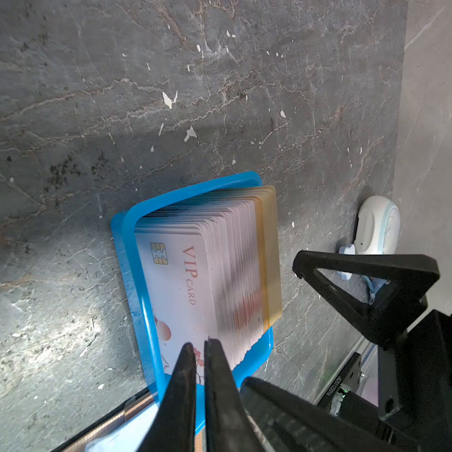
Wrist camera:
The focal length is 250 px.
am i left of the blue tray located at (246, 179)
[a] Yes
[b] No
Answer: [a] Yes
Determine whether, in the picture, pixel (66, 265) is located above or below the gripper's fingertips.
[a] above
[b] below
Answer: [a] above
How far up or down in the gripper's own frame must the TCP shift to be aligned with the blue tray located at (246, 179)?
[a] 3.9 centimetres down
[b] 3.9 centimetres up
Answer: [b] 3.9 centimetres up
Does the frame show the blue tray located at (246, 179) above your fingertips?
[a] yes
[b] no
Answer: [a] yes
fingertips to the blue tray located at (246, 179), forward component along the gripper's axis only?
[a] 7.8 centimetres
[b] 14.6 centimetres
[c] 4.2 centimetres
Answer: [a] 7.8 centimetres
